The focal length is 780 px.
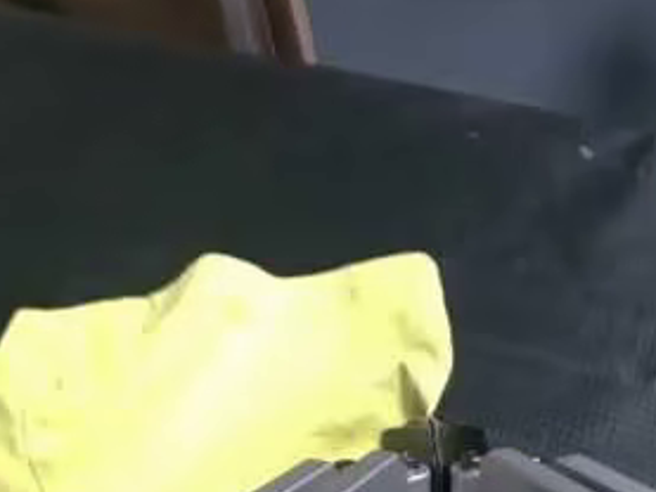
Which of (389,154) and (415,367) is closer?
(415,367)

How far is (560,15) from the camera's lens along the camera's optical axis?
213.1 cm

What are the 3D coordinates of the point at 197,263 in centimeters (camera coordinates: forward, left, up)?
(28.6, 4.6, -0.6)

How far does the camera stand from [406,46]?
2.13 meters

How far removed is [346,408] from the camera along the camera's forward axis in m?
0.25

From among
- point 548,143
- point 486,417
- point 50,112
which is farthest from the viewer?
point 50,112

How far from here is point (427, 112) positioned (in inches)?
14.14

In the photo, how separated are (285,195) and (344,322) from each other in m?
0.08

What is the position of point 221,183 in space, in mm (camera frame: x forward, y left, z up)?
(343, 45, 27)

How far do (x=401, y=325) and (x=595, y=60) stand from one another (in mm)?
1862

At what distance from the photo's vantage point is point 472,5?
2.24 m

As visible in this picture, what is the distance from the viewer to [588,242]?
11.07 inches

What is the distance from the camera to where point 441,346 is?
0.25 metres

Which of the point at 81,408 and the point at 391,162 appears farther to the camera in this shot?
the point at 391,162

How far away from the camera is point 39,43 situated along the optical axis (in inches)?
18.70

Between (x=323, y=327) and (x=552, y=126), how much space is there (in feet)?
0.48

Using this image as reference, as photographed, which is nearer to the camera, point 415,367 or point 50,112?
point 415,367

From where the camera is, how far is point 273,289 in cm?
27.6

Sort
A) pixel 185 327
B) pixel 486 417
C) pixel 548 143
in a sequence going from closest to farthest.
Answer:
pixel 486 417
pixel 185 327
pixel 548 143

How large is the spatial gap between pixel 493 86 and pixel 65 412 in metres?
1.79

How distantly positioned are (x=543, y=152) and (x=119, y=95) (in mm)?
220

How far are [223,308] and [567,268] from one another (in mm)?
122

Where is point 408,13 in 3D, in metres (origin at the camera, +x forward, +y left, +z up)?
(2.267, -0.238, 0.680)
